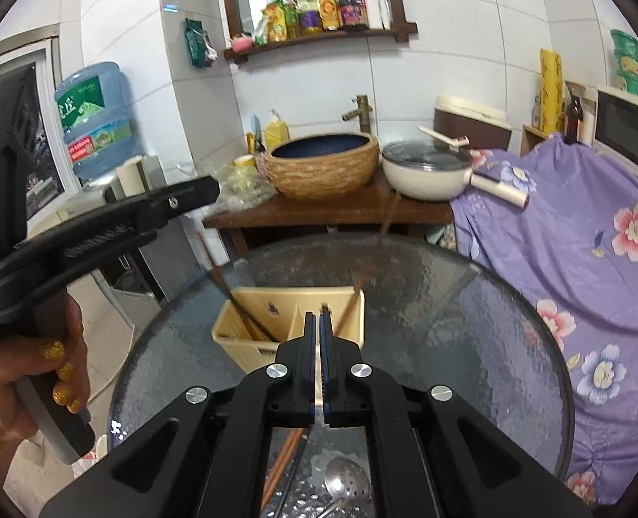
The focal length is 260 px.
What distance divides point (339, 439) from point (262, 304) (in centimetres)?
20.0

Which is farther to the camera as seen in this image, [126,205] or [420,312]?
[420,312]

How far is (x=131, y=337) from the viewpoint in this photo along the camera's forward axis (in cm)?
96.2

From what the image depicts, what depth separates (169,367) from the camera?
377mm

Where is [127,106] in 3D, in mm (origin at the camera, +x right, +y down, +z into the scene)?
(-694, -548, 626)

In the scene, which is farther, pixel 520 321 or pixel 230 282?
pixel 230 282

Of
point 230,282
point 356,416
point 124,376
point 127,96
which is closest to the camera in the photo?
point 356,416

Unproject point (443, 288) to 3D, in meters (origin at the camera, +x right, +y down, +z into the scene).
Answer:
(0.233, 0.057, 0.448)

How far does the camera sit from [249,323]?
287mm

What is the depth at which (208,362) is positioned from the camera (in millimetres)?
385

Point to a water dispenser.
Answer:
(96, 119)

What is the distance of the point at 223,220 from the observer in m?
0.814

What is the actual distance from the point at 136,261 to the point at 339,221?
68.0 centimetres

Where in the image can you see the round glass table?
[464, 309]

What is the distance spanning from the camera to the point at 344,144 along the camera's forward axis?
92.1cm

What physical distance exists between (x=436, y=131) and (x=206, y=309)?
0.924 m

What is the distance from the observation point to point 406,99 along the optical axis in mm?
865

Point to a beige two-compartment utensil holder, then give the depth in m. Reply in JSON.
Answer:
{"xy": [290, 317], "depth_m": 0.286}

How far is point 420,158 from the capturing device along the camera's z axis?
0.650 metres

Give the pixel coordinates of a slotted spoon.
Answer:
[345,484]

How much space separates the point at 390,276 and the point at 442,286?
106 mm
